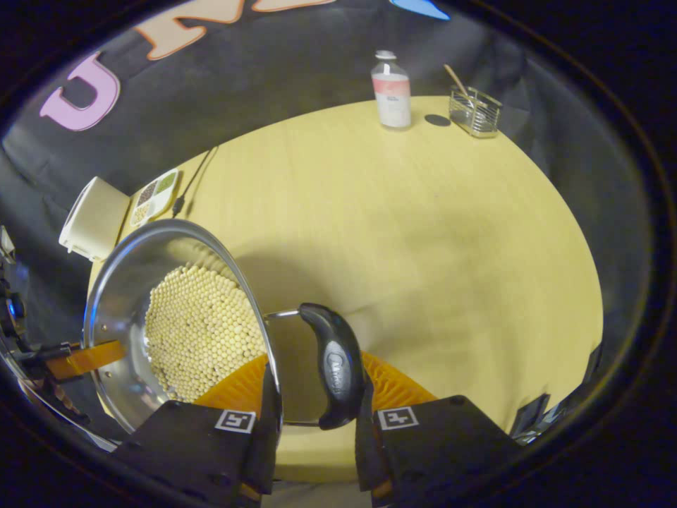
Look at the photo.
Next, the distance between the wooden table seen at (x=422, y=232) and the spot at pixel (x=335, y=354).
16.7 cm
Work out how far the spot at pixel (x=132, y=182) is from the camera's viewpoint.
38.7 cm
distance from camera to the spot at pixel (x=399, y=105)?
25.8 cm
Work out how far the spot at pixel (x=149, y=300) is from the camera's viewpoint.
19.1 cm
So is the wooden table seen at (x=422, y=232) further from the camera than 50 cm, would you say?
no
